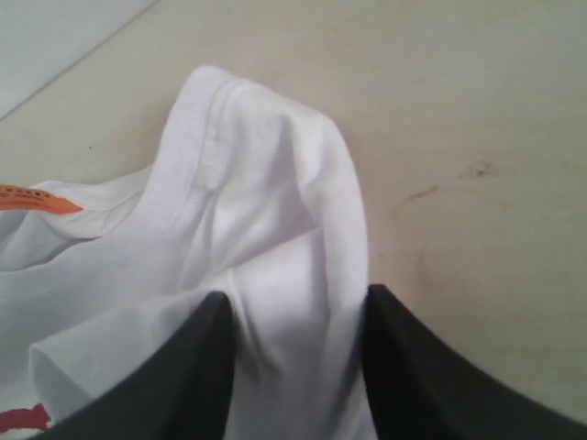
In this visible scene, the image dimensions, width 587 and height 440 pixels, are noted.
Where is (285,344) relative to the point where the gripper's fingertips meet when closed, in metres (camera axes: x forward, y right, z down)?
(0.001, -0.003, 0.005)

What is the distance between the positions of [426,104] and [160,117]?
128mm

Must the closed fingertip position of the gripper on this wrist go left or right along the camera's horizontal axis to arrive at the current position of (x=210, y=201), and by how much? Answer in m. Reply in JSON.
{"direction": "left", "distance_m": 0.032}

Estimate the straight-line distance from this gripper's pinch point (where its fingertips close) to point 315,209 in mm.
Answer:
32

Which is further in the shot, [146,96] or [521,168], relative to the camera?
[146,96]

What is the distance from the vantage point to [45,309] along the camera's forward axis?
0.753 ft

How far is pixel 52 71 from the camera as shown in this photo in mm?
271

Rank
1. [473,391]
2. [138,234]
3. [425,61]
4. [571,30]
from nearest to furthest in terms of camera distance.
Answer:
[473,391] → [571,30] → [425,61] → [138,234]

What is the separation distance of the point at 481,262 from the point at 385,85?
57mm

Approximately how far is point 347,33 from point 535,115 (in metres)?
0.062

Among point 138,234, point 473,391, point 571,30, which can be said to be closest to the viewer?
point 473,391

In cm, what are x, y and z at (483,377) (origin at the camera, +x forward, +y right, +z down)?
(7.6, 3.2, 2.9)

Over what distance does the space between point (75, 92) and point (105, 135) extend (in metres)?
0.042

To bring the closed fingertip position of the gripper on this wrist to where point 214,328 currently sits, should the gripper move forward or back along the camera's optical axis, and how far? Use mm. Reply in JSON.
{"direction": "back", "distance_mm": 25}

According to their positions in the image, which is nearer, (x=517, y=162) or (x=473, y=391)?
(x=473, y=391)

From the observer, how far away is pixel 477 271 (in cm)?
11.9

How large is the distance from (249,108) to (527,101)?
76 mm

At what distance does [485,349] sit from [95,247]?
6.38 inches

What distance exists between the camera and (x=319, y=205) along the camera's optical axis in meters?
0.124

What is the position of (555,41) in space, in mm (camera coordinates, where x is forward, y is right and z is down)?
(106, 61, -37)

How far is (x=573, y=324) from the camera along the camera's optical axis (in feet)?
0.346

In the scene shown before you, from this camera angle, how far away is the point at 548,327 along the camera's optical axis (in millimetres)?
109

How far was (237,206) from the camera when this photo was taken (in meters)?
0.155

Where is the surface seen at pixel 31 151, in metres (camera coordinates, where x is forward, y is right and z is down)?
(0.305, -0.174, -0.033)

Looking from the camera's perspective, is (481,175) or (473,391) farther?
(481,175)

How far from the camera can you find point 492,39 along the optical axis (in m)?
0.115

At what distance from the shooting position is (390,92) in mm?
133
